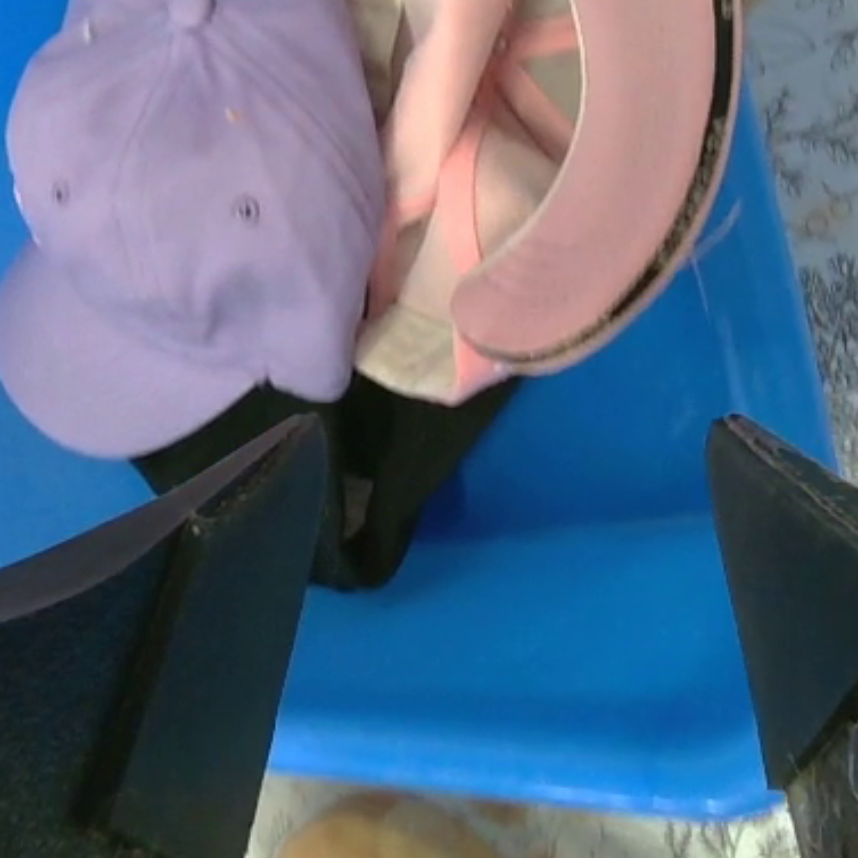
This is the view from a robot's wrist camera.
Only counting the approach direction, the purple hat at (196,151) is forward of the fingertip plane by thirteen centimetres.
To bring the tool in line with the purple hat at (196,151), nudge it left.
